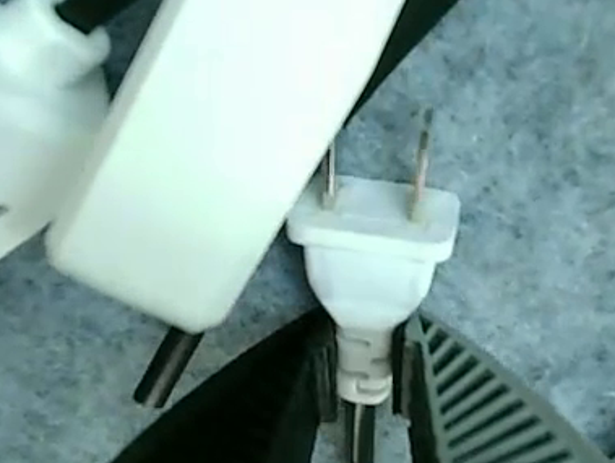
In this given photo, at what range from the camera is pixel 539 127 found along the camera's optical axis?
0.315 ft

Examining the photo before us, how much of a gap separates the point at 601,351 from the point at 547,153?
0.118 feet

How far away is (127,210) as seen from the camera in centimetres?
7.3

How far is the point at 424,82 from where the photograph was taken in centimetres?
9.6

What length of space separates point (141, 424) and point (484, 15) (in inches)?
3.65

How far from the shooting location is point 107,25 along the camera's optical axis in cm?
9.9

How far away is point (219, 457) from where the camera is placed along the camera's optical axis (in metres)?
0.09

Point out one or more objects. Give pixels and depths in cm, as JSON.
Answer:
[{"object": "two-prong plug", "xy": [372, 246], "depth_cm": 10.0}]

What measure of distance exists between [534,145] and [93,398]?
0.289 ft

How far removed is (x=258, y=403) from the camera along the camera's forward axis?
101 millimetres

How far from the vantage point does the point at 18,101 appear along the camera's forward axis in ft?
0.28

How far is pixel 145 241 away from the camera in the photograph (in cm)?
7.5

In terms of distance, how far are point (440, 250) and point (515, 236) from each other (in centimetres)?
1.4

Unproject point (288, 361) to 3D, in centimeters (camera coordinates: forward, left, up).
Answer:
(11.0, 0.3, -1.9)

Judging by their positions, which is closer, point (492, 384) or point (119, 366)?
point (492, 384)

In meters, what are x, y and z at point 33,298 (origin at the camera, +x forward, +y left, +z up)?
(0.124, 0.044, -0.011)

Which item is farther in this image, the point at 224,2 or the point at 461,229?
the point at 461,229

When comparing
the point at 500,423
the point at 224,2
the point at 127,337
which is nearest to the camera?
the point at 224,2
